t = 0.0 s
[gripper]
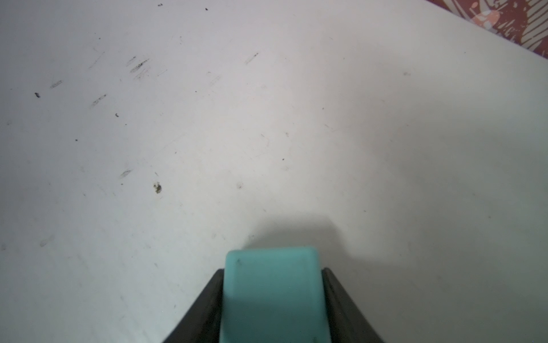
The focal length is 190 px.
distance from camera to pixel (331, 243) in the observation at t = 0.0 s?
10.5 cm.
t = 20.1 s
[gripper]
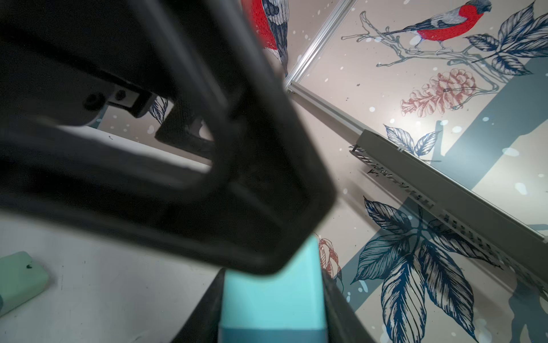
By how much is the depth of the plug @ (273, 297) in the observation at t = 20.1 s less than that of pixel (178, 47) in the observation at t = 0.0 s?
8.2 cm.
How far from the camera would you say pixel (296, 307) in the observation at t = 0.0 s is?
7.2 cm.
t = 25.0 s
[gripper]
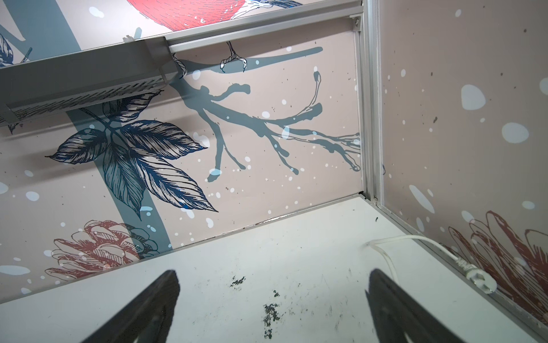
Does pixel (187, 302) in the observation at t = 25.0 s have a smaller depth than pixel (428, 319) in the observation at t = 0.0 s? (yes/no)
No.
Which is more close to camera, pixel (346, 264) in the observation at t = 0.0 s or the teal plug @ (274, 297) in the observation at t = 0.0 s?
The teal plug @ (274, 297) in the observation at t = 0.0 s.
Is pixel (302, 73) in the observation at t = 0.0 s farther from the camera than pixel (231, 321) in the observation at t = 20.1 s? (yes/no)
Yes.
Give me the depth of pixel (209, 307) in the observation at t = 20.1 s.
6.9 cm.
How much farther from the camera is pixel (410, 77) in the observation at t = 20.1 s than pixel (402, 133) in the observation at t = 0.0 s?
44.5 cm.
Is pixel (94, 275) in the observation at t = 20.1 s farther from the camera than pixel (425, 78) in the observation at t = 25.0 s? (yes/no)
No.
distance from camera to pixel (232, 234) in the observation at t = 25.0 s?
48.9 cm.
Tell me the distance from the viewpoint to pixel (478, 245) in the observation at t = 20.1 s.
31.8 cm.
